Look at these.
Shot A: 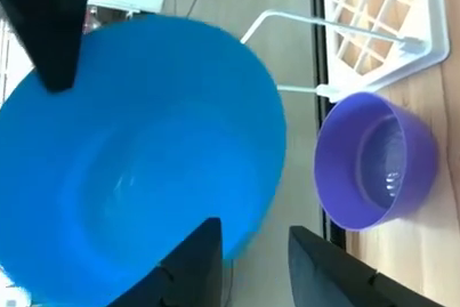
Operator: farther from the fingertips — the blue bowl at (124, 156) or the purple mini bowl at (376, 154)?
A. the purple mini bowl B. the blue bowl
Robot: A
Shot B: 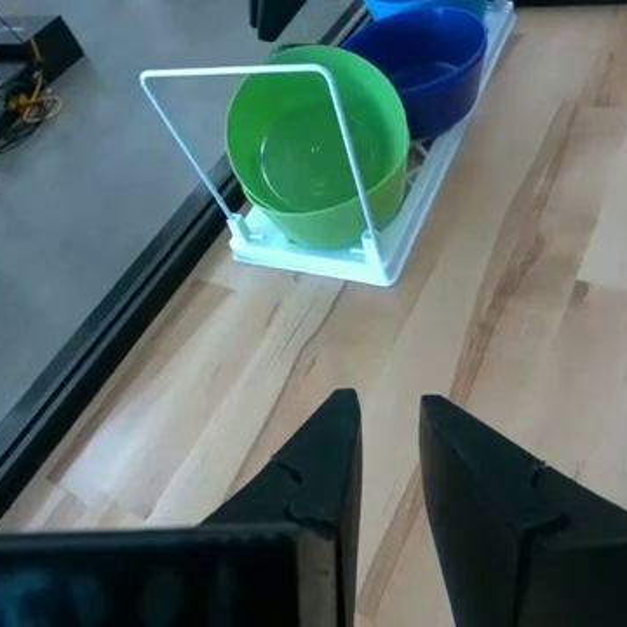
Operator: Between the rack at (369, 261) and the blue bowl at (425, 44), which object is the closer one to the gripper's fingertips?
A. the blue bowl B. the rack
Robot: B
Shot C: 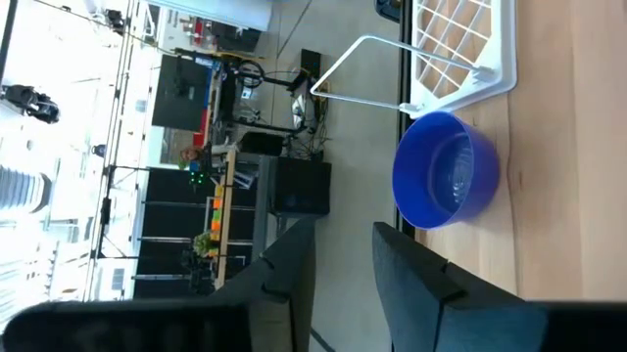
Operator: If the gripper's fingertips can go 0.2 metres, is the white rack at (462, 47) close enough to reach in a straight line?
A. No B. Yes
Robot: A
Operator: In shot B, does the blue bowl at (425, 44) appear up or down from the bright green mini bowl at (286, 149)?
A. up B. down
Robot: A
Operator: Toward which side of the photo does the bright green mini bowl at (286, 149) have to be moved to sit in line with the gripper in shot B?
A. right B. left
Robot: A
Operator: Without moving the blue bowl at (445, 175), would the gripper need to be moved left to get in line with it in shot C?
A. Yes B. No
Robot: B
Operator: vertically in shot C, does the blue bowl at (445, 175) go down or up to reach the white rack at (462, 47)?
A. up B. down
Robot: A
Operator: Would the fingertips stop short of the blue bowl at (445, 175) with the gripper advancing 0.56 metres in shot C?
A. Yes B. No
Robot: B
